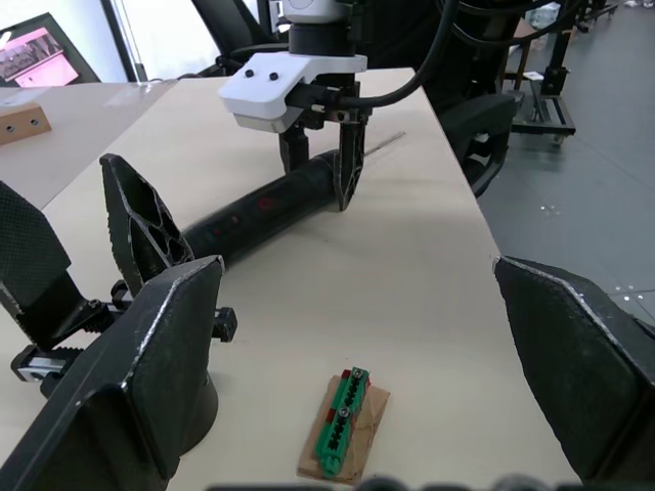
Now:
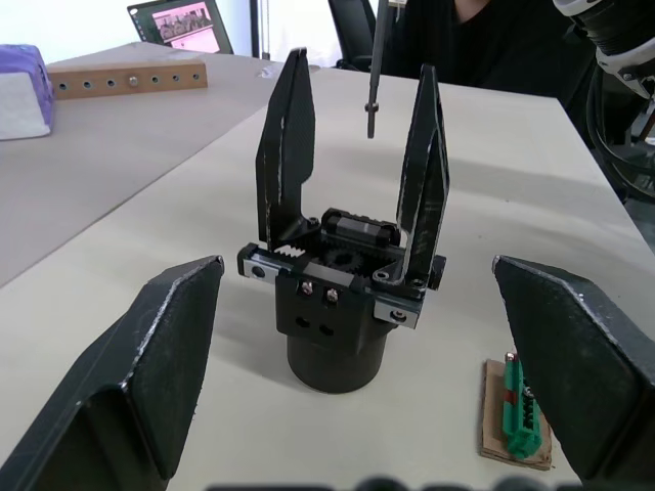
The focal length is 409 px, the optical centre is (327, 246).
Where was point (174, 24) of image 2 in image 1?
[13, 58]
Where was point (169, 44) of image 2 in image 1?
[13, 82]
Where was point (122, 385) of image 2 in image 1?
on the gripper
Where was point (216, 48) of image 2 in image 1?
[73, 75]
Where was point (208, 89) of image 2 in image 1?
[52, 132]
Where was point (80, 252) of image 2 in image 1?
out of view
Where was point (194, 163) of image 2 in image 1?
hidden
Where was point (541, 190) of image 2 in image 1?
[392, 171]
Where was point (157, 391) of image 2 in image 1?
on the gripper
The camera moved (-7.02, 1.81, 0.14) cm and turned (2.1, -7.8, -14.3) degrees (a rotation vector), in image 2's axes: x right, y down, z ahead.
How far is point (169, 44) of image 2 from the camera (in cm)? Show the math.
Match in image 1: (13, 82)
Lens distortion: small
With the camera's turn undone = (13, 82) rotated by (-2.1, 7.8, 14.3) degrees = (139, 53)
Disparity in x = 139 - 169 = -30 px
Pixels from centre = 139 - 327 = -188 px
Depth = (focal length * move right - pixels from centre * move ahead) / disparity = (409 * (-7.02) - (-188) * 0.14) / (-30) = (-2871.18 - (-26.32)) / (-30) = -2844.86 / (-30) = 94.8 cm
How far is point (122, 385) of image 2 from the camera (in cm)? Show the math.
Match in image 1: it moves with the camera, so can't triangulate
Estimated depth ≈ 5.8 cm
